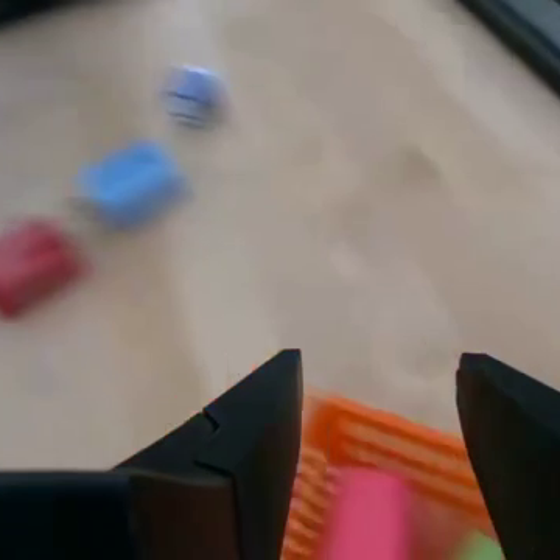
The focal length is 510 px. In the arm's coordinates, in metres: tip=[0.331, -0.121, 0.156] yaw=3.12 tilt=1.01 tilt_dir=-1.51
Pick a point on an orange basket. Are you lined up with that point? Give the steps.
Orange basket: pixel (355, 436)
Spot straight below the gripper: (392, 501)
Gap right in the picture: about -0.015 m
Gap up in the picture: about 0.028 m
Picture right, in the arm's axes = (cos(yaw), sin(yaw)) = (cos(3.12), sin(3.12)) = (-1.000, 0.022)
Picture up, in the arm's axes = (-sin(yaw), cos(yaw)) = (-0.022, -1.000)
Move = gap right * picture right + gap up * picture up = -0.015 * (-1.000, 0.022) + 0.028 * (-0.022, -1.000) = (0.014, -0.028) m
Target = tip + move = (0.331, -0.121) + (0.014, -0.028) = (0.345, -0.149) m
Length of the move = sqrt(0.014^2 + (-0.028)^2) = 0.031 m
Lined up (within 0.02 m)? 0.031 >= 0.02, so no
